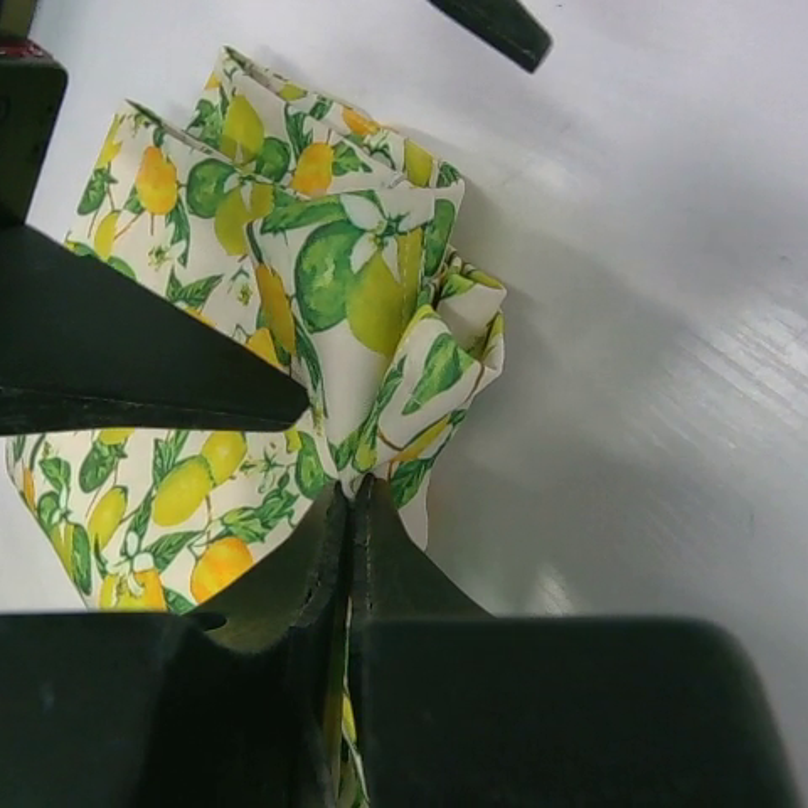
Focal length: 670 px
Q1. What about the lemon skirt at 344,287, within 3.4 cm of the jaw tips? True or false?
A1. False.

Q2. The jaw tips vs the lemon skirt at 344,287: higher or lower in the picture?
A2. Lower.

